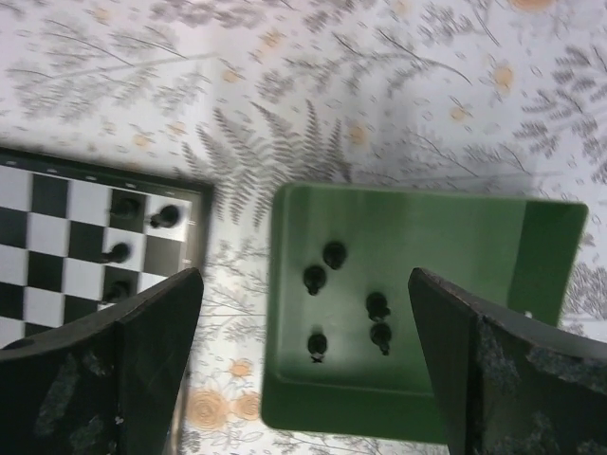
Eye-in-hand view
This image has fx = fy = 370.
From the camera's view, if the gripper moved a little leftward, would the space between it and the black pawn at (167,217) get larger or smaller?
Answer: smaller
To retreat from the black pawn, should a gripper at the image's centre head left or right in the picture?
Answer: right
